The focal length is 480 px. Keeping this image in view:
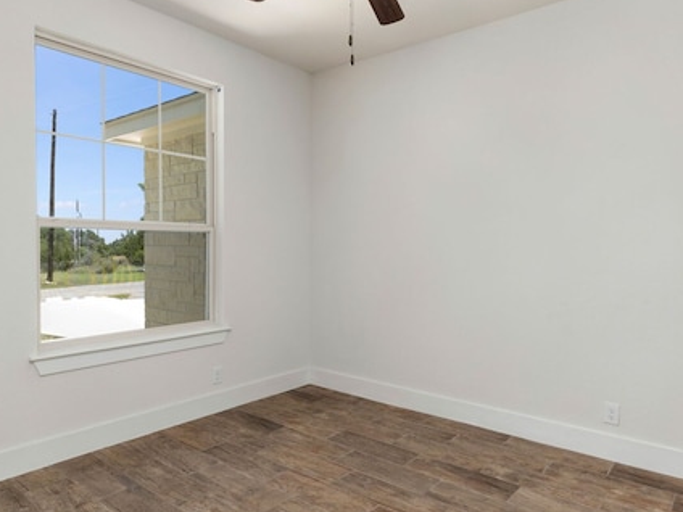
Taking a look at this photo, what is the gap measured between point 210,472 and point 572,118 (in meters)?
2.87

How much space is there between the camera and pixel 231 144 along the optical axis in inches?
142

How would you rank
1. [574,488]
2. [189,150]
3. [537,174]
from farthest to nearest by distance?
[189,150], [537,174], [574,488]

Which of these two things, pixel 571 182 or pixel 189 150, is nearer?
pixel 571 182

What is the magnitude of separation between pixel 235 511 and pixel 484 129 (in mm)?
2629

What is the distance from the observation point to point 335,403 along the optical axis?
148 inches

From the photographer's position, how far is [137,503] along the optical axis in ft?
7.73

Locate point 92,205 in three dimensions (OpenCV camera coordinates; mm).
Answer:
(-1506, -313, 3010)

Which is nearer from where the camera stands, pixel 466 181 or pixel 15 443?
pixel 15 443

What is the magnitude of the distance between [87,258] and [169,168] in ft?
2.63

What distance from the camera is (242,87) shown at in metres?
3.67

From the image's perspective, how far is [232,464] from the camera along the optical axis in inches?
108

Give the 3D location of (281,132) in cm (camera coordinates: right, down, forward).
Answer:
(-49, -102, 399)

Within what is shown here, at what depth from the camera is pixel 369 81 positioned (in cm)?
379

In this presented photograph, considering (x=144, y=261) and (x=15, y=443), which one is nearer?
(x=15, y=443)

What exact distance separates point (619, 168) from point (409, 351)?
188 cm

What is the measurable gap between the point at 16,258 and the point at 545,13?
10.9ft

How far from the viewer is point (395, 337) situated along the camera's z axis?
3707 mm

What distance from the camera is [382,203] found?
3.75 meters

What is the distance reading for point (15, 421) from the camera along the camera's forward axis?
8.59ft

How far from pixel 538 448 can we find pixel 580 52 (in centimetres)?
237

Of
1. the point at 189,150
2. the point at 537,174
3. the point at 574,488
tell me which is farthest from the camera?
the point at 189,150

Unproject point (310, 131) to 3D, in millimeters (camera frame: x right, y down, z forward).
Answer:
(-269, -1102, 4241)
